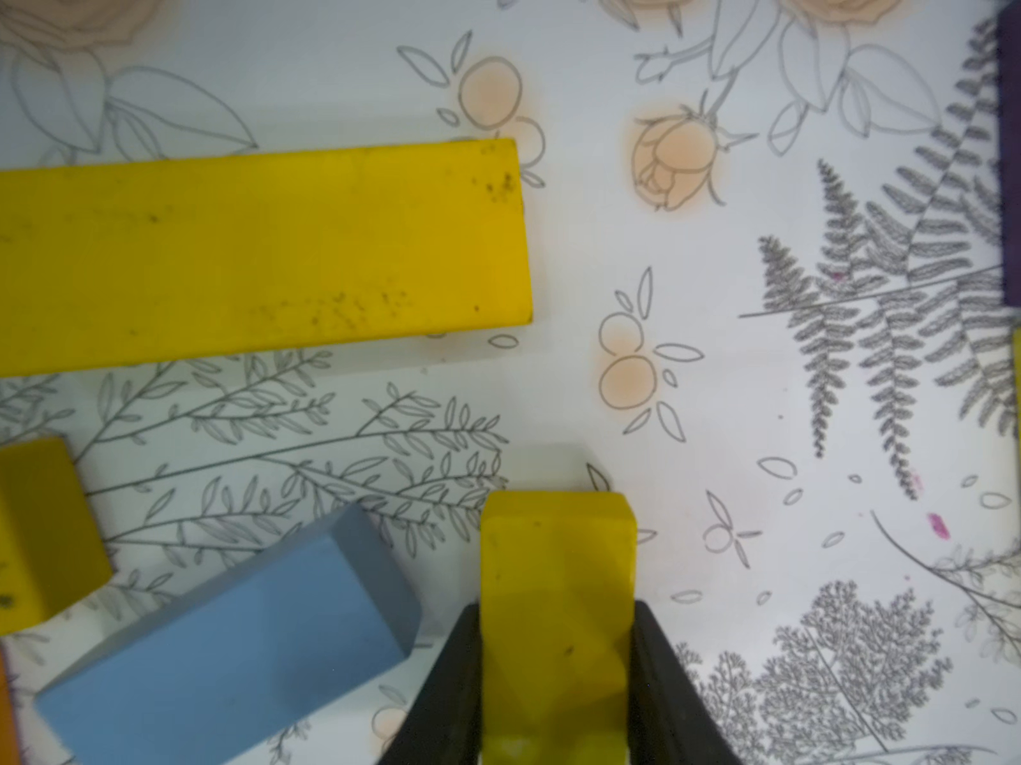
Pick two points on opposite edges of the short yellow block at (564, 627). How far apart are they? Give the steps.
Real size ≈ 2.8 cm
Endpoints: (482, 627), (631, 627)
Size in the image = 631 − 482 = 149 px
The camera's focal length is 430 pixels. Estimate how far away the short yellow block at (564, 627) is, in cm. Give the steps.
Depth = focal length × real size ÷ size in the image = 430 × 2.8 ÷ 149 = 8.1 cm
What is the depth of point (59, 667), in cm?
8.9
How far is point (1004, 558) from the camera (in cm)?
11.0
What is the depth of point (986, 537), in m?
0.109
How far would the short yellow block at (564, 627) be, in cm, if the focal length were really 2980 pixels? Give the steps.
Depth = focal length × real size ÷ size in the image = 2980 × 2.8 ÷ 149 = 56.0 cm
